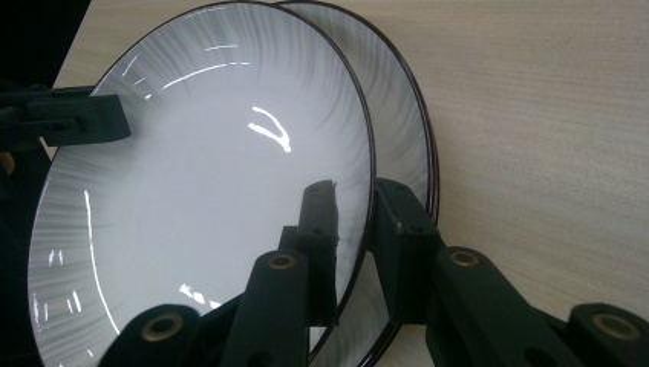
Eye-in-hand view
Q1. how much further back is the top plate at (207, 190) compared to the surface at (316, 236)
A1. Approx. 109mm.

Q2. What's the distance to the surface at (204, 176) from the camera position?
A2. Approx. 183mm.

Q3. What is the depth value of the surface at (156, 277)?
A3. Approx. 183mm.

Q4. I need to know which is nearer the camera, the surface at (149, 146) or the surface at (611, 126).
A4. The surface at (611, 126).

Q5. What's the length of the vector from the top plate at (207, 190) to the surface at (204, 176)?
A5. Approx. 8mm.

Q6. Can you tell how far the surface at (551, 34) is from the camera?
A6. Approx. 132mm.

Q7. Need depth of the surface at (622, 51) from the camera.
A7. Approx. 118mm.

